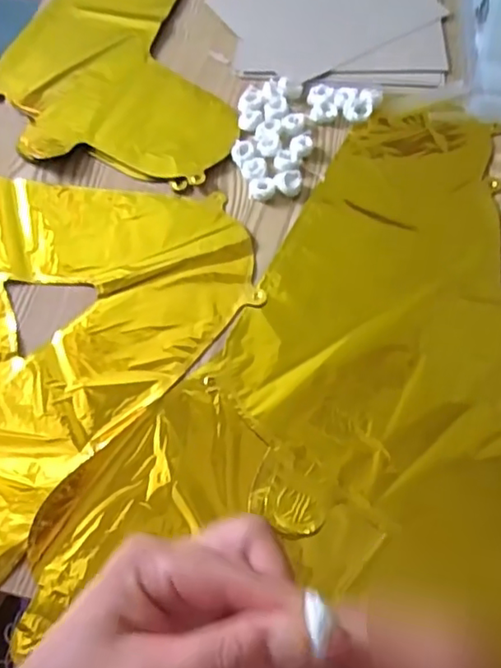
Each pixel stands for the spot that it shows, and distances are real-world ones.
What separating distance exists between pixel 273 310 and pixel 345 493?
15.0cm

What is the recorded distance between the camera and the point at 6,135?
1.836 feet

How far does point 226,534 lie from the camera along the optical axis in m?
0.23

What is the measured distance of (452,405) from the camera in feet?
1.33

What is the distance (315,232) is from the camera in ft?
1.60

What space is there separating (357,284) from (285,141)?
0.16 m

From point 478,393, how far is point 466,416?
2.1 cm

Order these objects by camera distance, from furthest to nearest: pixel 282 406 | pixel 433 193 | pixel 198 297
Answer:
pixel 433 193, pixel 198 297, pixel 282 406

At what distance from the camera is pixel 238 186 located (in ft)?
1.70

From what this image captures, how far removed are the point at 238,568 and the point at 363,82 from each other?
505mm

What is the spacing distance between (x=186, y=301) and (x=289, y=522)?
186 mm

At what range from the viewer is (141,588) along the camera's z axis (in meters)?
0.20

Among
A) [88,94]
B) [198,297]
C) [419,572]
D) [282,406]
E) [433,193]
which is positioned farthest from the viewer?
[88,94]

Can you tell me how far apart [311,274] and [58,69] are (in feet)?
1.15

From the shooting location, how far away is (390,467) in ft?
1.25

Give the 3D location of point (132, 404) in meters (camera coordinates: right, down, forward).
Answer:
(-0.083, 0.050, 0.408)

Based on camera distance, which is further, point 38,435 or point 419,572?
point 38,435

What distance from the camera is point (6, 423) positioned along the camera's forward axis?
411mm

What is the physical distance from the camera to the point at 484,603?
0.34 m

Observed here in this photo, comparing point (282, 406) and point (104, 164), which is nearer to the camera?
point (282, 406)

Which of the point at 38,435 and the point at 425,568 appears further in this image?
the point at 38,435

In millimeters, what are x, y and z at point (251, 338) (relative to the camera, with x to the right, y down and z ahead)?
(0, 4, 438)

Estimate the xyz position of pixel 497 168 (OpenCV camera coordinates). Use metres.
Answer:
(0.212, -0.141, 0.523)
